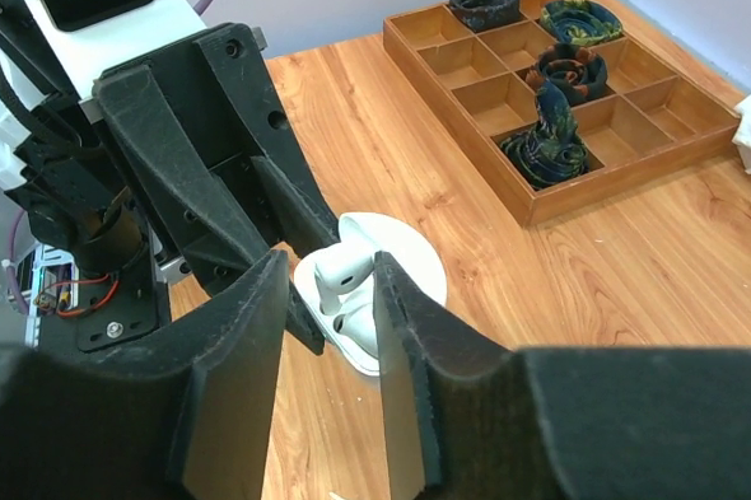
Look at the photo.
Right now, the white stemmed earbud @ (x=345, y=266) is 0.6 cm from the gripper tips.
